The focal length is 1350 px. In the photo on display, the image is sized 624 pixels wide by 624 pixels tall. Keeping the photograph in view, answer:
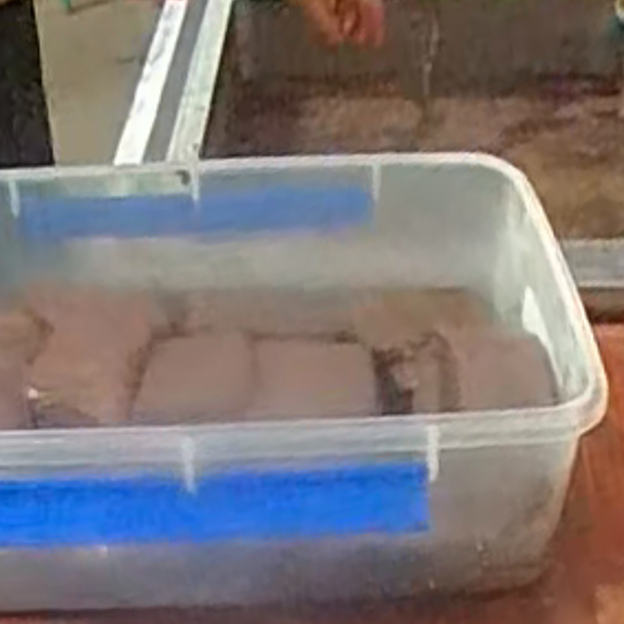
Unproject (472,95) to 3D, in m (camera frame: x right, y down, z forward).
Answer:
(0.162, -0.219, 1.386)

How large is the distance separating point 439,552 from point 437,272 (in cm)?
25.2

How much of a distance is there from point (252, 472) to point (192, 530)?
1.77 inches

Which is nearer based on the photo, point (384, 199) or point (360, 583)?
point (360, 583)

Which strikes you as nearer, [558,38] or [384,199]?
[384,199]

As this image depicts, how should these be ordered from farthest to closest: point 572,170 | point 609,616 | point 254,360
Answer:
point 572,170
point 254,360
point 609,616

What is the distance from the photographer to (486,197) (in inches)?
35.05

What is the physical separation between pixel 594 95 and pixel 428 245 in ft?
1.54

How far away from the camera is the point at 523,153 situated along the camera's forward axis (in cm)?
132.2

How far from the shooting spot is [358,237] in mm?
922

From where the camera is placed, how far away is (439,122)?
1.40m

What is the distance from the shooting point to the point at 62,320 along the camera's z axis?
0.91 metres

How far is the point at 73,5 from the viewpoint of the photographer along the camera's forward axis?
7.941ft

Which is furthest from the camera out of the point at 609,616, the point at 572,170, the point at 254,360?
the point at 572,170

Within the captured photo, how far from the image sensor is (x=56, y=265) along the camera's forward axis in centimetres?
90.3

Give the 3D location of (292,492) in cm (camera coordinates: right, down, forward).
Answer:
(-1.0, 9.0, 67.0)

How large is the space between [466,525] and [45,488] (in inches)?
8.75

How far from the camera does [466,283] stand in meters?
0.94

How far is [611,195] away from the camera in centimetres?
129.0

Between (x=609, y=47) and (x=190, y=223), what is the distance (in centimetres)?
56.0

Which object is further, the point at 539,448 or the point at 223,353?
the point at 223,353

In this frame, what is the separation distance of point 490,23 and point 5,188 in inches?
24.88

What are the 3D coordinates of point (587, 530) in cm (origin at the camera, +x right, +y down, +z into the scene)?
(15.6, 12.4, 77.9)
